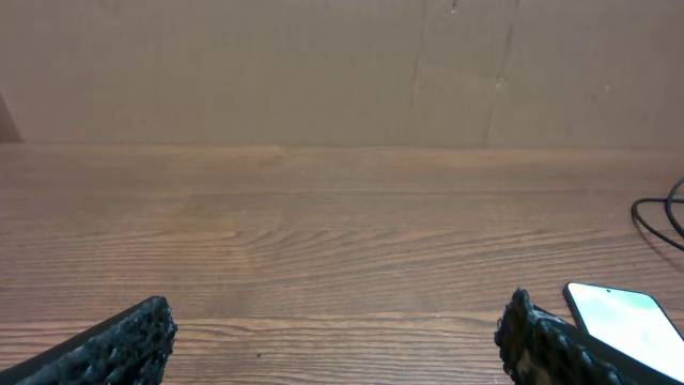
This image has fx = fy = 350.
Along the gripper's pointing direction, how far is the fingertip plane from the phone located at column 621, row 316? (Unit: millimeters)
153 mm
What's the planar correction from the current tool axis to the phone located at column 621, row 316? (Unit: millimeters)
right: 245 mm, down: 157 mm
